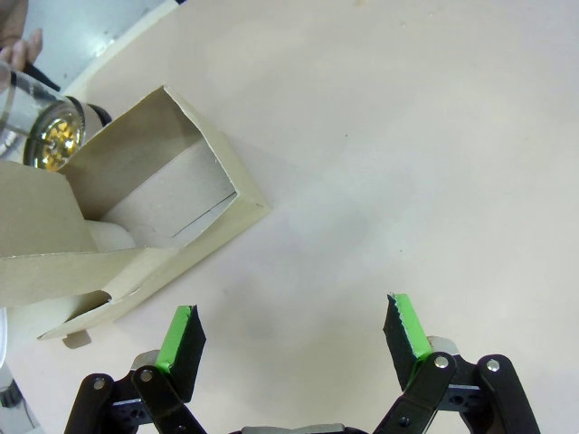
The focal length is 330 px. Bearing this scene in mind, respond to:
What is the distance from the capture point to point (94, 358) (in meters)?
0.260

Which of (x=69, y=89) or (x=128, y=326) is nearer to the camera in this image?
(x=128, y=326)

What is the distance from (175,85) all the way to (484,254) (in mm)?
297

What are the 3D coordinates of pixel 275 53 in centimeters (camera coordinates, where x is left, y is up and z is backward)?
(1.2, 14.4, -25.5)

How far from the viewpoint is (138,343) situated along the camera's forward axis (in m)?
0.254

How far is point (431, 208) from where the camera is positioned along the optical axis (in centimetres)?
23.0

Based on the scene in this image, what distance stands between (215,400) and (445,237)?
0.742 ft

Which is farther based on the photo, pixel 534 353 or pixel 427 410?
pixel 534 353

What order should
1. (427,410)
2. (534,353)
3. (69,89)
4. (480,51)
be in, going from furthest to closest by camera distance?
(69,89) → (480,51) → (534,353) → (427,410)

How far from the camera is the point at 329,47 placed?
0.249 metres

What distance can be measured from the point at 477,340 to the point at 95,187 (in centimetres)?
31.8

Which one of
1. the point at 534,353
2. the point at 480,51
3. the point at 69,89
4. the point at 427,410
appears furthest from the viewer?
the point at 69,89

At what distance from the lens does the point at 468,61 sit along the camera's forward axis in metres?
0.231

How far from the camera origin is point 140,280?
19.6 centimetres

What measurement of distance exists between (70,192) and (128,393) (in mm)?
135

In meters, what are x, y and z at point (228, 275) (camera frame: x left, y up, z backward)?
(0.047, -0.041, -0.248)

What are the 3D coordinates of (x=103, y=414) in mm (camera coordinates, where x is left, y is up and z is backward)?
(55, -57, -74)

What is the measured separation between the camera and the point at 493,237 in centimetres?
22.1

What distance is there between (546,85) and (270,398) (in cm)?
37.1

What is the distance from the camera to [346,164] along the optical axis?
24.1cm

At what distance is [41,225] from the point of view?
0.119 meters

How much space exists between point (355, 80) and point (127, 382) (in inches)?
9.91
